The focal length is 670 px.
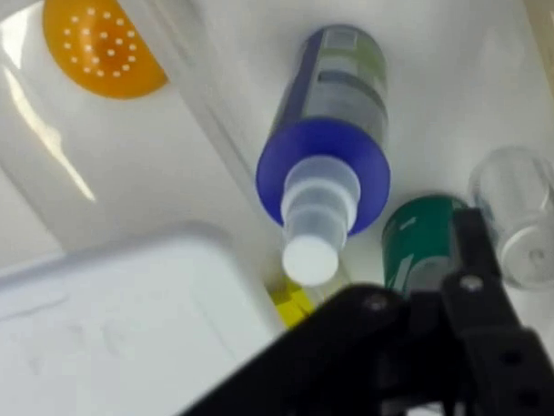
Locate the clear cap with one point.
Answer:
(528, 197)

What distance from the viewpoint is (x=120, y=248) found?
29.6 centimetres

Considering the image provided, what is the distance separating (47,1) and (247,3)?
0.317 feet

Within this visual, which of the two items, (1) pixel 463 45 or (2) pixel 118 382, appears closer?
(2) pixel 118 382

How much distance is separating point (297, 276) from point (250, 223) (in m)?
0.212

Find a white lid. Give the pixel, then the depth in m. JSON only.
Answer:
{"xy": [61, 370], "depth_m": 0.332}

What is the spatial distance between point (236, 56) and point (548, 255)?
25.7 cm

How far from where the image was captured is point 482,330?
0.334 ft

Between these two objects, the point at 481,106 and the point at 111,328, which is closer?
the point at 111,328

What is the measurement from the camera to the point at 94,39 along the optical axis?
0.352 metres

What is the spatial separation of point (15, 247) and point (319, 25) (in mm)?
239

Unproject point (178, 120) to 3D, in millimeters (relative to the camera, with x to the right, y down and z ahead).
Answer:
(-55, -50, 397)

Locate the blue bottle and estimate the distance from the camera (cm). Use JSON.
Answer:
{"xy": [324, 115], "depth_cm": 24.8}

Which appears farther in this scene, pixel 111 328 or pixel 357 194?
pixel 111 328

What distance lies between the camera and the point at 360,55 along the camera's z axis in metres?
0.323

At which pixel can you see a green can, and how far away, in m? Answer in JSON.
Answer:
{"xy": [419, 237], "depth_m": 0.361}

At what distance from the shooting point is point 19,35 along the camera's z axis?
15.11 inches

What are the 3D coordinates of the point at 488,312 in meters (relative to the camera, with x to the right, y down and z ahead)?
(0.037, 0.019, 0.114)

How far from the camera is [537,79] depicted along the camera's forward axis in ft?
1.176

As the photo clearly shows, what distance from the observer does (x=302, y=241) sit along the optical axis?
208 millimetres

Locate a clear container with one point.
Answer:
(32,159)

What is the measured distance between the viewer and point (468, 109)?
1.217ft
